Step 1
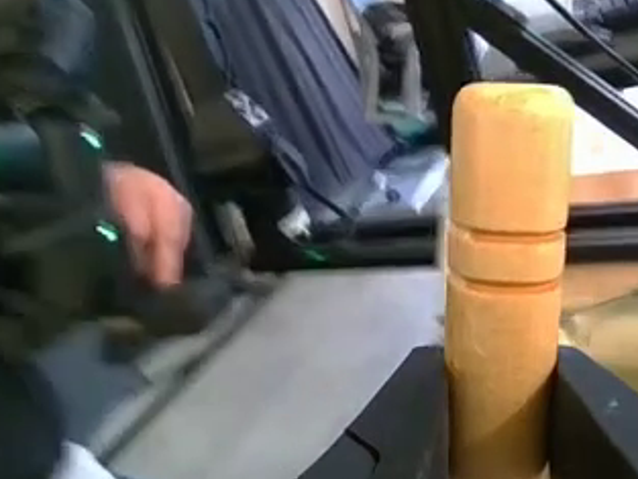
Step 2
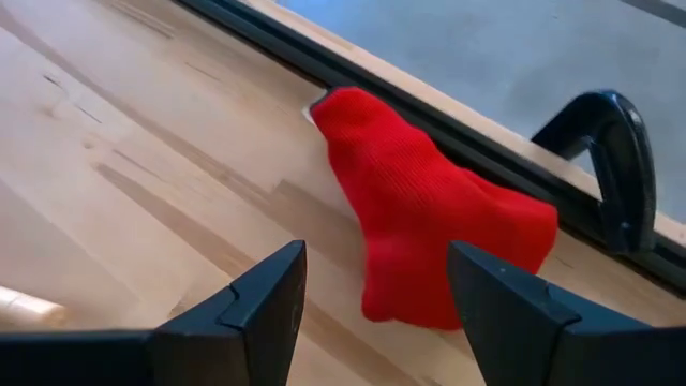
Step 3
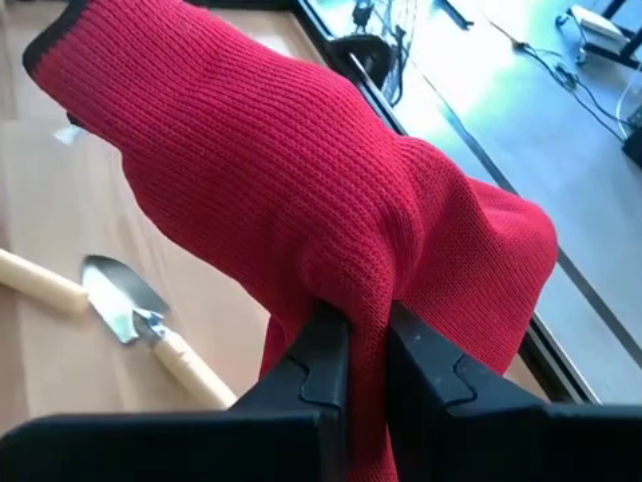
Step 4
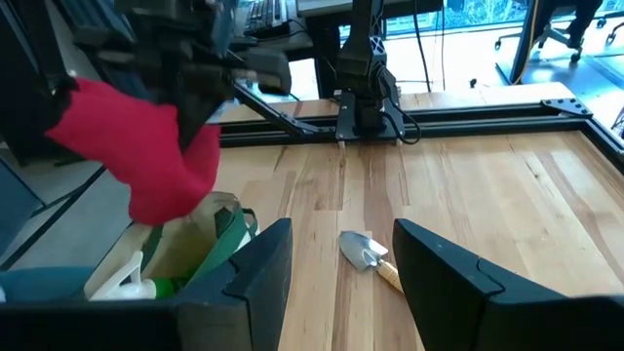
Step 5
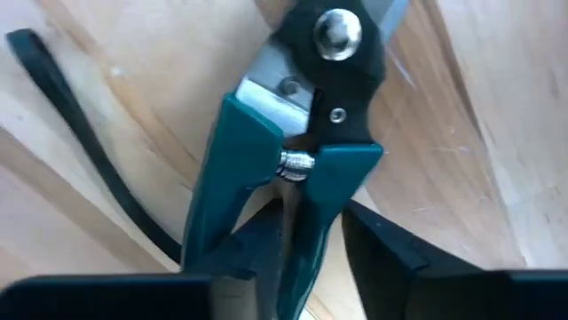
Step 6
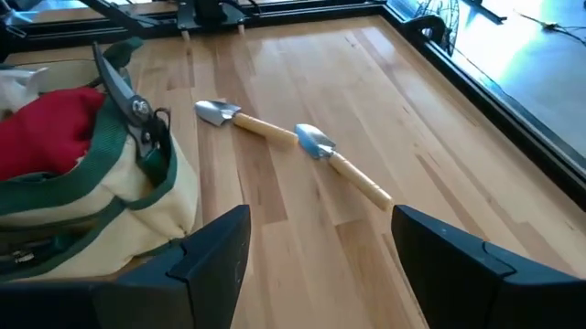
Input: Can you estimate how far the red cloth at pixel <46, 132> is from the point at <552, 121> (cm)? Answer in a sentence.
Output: Taking depth into account, the point at <552, 121> and the red cloth at pixel <46, 132> are 245.2 centimetres apart.
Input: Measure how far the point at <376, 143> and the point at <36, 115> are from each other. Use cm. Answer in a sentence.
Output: Going straight from the point at <376, 143> to the point at <36, 115> covers 33.9 centimetres.
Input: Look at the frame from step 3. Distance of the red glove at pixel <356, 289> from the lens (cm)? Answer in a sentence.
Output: The red glove at pixel <356, 289> appears at a camera distance of 9.0 centimetres.
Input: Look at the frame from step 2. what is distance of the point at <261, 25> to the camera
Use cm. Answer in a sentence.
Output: The distance between the lens and the point at <261, 25> is 25.3 centimetres.
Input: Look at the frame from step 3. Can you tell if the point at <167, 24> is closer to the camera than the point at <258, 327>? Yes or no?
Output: yes
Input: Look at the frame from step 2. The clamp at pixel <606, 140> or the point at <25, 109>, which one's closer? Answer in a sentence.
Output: Weighing the point at <25, 109> against the clamp at pixel <606, 140> for camera distance, the nearer is the clamp at pixel <606, 140>.
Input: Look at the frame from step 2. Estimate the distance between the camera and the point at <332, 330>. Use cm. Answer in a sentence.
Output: The point at <332, 330> has a depth from the camera of 20.3 centimetres.
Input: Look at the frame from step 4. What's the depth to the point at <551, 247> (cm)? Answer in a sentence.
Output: From the lens, the point at <551, 247> is about 38.2 centimetres away.
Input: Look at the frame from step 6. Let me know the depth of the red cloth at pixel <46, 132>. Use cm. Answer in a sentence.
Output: From the lens, the red cloth at pixel <46, 132> is about 18.1 centimetres away.
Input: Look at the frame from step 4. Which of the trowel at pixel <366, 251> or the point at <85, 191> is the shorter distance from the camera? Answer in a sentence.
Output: For the trowel at pixel <366, 251> versus the point at <85, 191>, closer to the camera is the trowel at pixel <366, 251>.
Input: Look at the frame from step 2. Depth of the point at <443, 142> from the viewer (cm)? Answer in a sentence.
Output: Along the camera's viewing axis, the point at <443, 142> is 22.8 centimetres out.
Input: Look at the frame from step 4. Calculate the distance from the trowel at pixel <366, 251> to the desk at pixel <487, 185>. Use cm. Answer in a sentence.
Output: distance from the trowel at pixel <366, 251> to the desk at pixel <487, 185> is roughly 22.3 centimetres
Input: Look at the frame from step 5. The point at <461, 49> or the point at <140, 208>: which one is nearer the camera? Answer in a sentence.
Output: In the depth comparison of the point at <461, 49> and the point at <140, 208>, the closer one is the point at <461, 49>.
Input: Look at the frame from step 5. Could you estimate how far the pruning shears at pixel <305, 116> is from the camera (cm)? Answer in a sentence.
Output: From where the picture was taken, the pruning shears at pixel <305, 116> are about 7.5 centimetres away.
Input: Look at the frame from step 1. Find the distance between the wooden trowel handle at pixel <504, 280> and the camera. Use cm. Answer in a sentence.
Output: Looking through the camera, the wooden trowel handle at pixel <504, 280> is about 8.7 centimetres away.
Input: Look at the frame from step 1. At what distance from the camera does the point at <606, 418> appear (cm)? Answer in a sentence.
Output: The camera's distance to the point at <606, 418> comes out to 7.2 centimetres.
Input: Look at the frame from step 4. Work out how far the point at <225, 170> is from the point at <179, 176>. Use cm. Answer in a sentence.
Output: A straight line from the point at <225, 170> to the point at <179, 176> would be 35.3 centimetres long.
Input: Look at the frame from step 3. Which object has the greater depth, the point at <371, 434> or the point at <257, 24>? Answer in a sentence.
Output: In terms of distance to the camera, between the point at <371, 434> and the point at <257, 24> the larger belongs to the point at <257, 24>.
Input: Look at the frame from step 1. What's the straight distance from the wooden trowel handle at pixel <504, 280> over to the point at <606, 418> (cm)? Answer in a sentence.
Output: From the wooden trowel handle at pixel <504, 280> to the point at <606, 418> it is 2.3 centimetres.
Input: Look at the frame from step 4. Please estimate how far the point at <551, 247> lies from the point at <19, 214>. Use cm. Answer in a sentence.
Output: The straight-line distance between the point at <551, 247> and the point at <19, 214> is 257.7 centimetres.
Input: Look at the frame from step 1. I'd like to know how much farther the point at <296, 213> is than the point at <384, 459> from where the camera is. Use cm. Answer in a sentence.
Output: The point at <296, 213> is more remote from the camera than the point at <384, 459> by 64.7 centimetres.
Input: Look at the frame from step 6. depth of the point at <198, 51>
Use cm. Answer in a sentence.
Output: The range from the camera to the point at <198, 51> is 54.3 centimetres.
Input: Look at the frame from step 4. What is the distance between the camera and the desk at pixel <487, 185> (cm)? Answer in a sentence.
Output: In camera coordinates, the desk at pixel <487, 185> has a depth of 47.6 centimetres.
